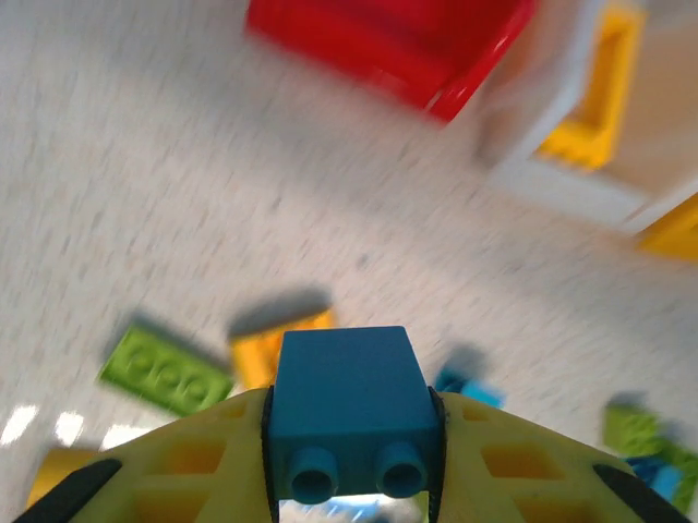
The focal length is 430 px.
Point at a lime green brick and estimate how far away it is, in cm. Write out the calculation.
Position in the image: (630, 427)
Edges: (632, 405), (632, 455)
Size in pixels = 455 − 405 = 50 px
True size ≈ 3.5 cm
Distance from the camera = focal length × true size / size in pixels = 430 × 3.5 / 50 = 30.1 cm
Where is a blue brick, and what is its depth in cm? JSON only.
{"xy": [354, 418], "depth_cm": 7.8}
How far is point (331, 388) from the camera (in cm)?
8.6
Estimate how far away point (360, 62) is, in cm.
21.5
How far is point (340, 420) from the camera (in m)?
0.078
